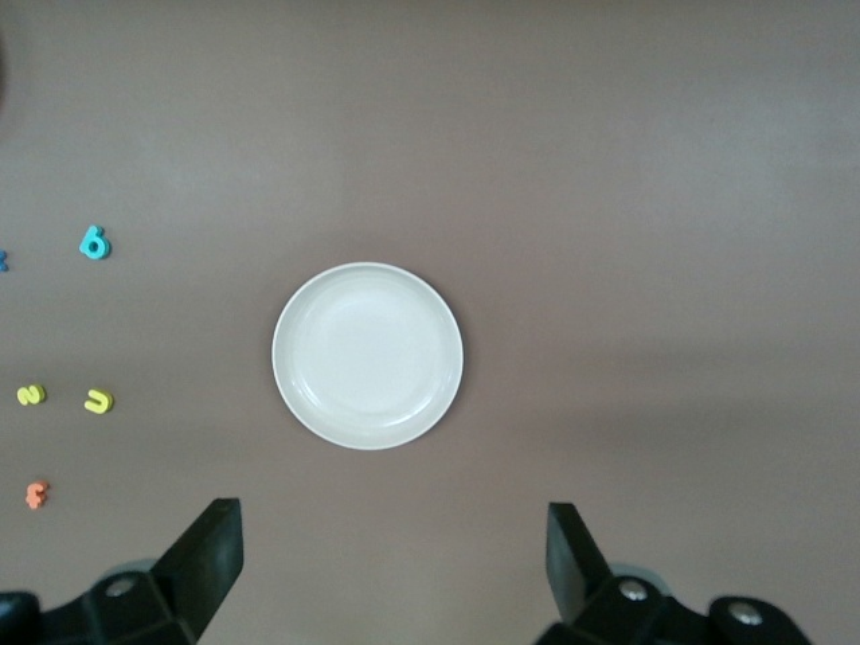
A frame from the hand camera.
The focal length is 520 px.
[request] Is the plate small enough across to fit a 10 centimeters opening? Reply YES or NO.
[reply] NO
